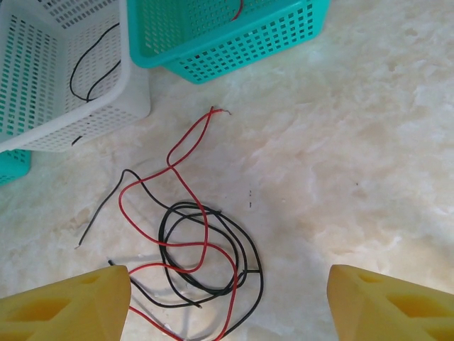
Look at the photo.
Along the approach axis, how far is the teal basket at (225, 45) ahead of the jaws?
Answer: 0.288 m
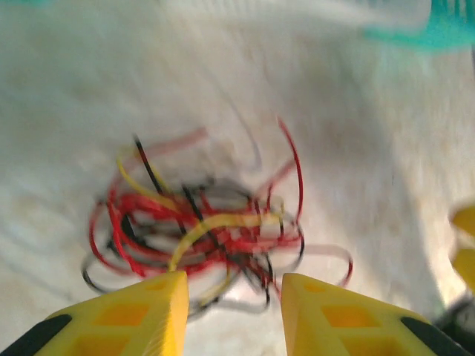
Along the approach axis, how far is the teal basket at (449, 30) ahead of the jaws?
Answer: 0.295 m
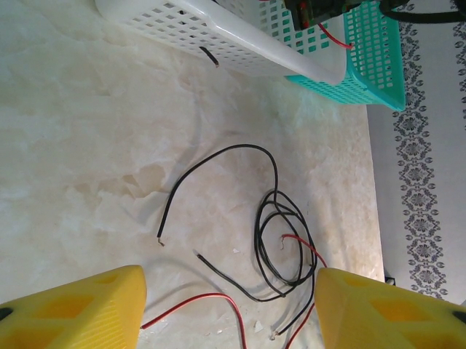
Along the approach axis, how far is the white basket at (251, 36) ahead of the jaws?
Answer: 0.142 m
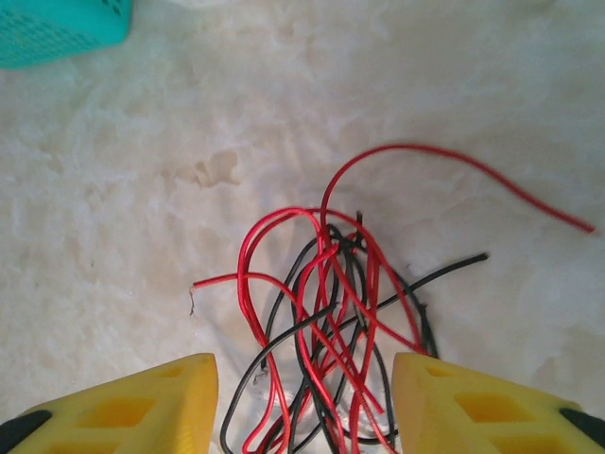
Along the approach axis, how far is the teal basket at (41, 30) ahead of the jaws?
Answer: 0.264 m
